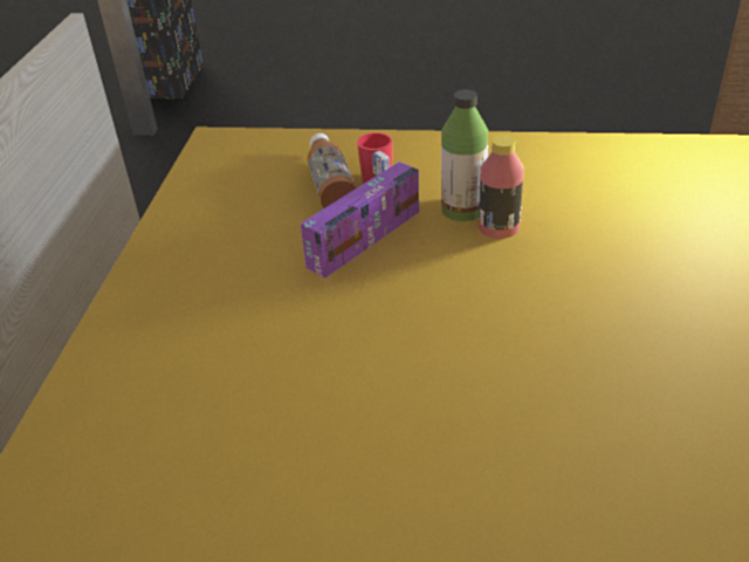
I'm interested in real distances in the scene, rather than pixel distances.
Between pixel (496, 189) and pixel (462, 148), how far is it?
7.2 cm
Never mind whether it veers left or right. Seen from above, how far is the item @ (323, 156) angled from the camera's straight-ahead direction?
11°
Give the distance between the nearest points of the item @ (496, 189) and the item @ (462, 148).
0.6 cm
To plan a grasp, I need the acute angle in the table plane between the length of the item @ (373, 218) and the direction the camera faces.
44°
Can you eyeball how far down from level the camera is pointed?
39°
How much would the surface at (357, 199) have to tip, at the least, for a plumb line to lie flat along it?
89°
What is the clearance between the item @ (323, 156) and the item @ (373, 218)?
3.7 cm
